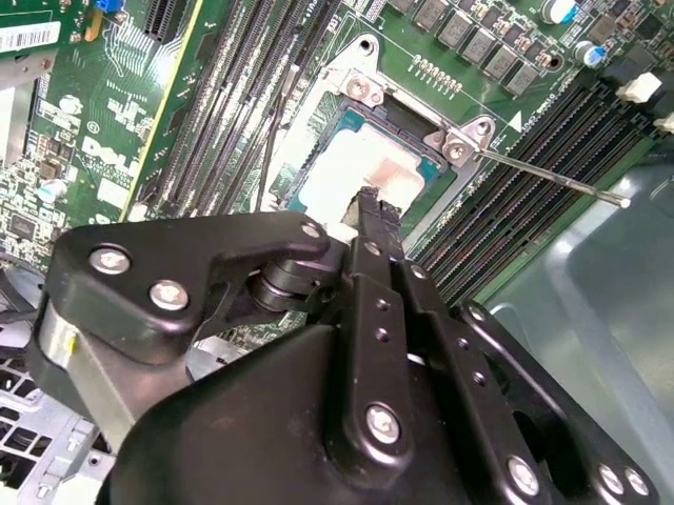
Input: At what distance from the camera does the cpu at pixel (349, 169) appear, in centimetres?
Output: About 17.2 centimetres.
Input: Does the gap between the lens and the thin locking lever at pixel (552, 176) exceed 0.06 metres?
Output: Yes.
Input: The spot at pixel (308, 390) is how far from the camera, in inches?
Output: About 2.8 inches.
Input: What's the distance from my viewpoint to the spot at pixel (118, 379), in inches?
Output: About 2.5 inches.
